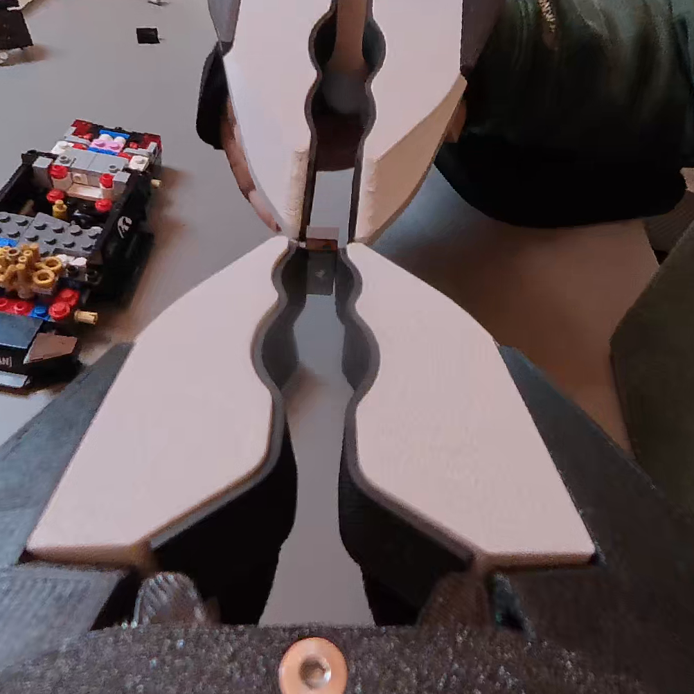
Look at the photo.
| more remote of the spot at [523, 127] and the spot at [407, 420] | The spot at [523, 127] |
| more remote of the spot at [390, 603] and the spot at [364, 452] | The spot at [390, 603] |
| more remote of the spot at [443, 420] and the spot at [483, 41] | The spot at [483, 41] |
| line length the spot at [364, 452] to the spot at [523, 127] | 0.29 m |
| the spot at [105, 511] camera depth | 0.07 m |
| direct distance the spot at [443, 420]–the spot at [105, 511] | 0.05 m |
